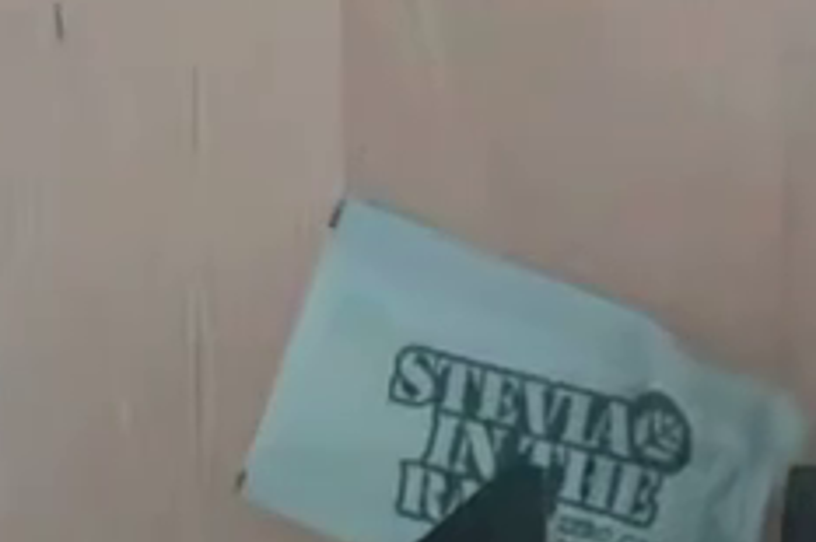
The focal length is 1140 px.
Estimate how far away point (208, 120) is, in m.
0.125
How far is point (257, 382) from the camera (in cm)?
12.5
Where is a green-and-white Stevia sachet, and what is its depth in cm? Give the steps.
Position in the image: (467, 365)
Edge pixels: (288, 350), (759, 538)
Span in pixels = √((759 − 288)² + (538 − 350)²) = 507 px
Actual span ≈ 5.4 cm
Distance = focal length × actual span / span in pixels = 1140 × 5.4 / 507 = 12.1 cm
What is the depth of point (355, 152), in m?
0.122
